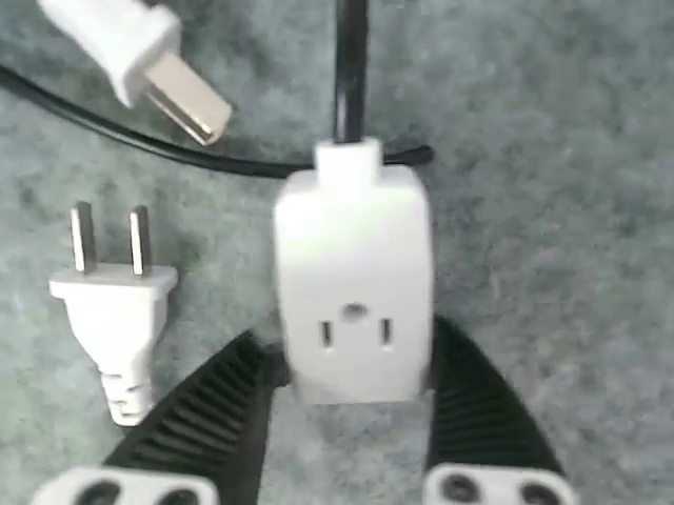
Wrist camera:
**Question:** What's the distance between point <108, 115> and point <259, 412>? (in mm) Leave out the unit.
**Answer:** 71

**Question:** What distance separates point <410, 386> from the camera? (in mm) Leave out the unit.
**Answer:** 103

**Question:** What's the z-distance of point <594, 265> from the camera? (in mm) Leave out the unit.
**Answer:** 115

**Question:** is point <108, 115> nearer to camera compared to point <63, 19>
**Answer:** nope

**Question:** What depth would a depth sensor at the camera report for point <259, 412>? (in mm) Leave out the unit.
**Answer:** 97

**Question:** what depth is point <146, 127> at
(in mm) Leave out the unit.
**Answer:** 104

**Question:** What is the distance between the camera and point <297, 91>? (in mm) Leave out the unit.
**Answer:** 102

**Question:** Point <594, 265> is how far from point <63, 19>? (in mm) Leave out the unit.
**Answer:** 120

